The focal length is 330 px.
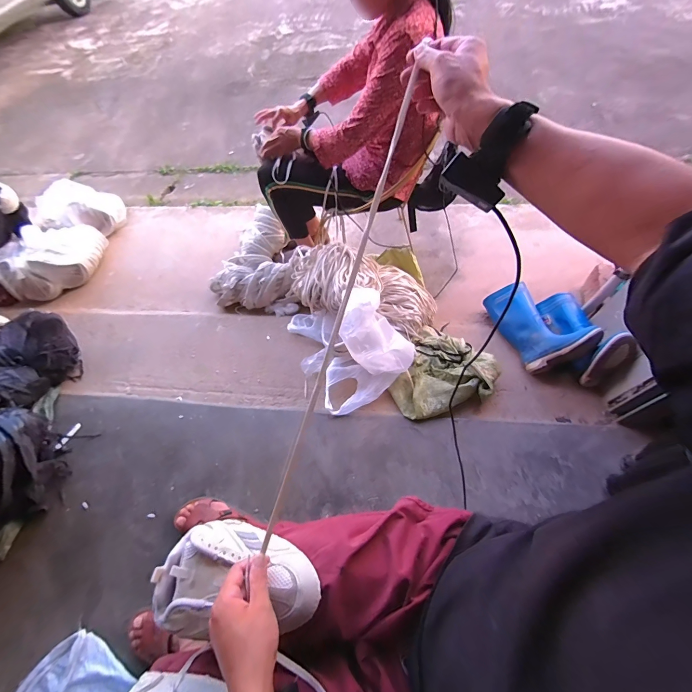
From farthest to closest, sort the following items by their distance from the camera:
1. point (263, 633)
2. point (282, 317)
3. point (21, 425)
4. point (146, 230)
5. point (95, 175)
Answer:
1. point (95, 175)
2. point (146, 230)
3. point (282, 317)
4. point (21, 425)
5. point (263, 633)

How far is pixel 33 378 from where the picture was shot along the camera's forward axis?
1036 millimetres

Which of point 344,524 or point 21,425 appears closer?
point 344,524

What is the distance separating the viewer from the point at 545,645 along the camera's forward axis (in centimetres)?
24.0

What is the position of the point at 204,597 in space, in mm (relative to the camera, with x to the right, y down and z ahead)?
(-177, 314, 408)

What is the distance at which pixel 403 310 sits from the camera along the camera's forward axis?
1105 millimetres

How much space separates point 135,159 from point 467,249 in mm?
2073

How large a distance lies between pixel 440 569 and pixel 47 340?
1.32m

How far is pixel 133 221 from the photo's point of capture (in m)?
1.63

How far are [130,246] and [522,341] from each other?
1.76 metres

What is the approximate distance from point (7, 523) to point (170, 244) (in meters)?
1.21

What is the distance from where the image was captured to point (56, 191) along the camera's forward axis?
1564 millimetres

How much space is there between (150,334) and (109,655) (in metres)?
0.92

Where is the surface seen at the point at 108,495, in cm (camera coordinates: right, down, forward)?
(-66.9, 42.2, 92.0)

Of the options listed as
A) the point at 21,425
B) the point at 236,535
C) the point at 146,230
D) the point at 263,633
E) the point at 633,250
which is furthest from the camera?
the point at 146,230

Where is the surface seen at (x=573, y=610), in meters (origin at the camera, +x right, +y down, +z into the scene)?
(0.164, 0.190, 0.235)

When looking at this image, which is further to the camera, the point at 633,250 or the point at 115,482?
the point at 115,482

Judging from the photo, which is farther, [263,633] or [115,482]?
[115,482]

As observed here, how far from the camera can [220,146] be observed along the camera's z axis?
2.06 meters

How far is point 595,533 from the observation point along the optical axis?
9.51 inches

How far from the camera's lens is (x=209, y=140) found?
2094mm

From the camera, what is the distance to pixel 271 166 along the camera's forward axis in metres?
1.10

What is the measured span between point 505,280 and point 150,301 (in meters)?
1.51
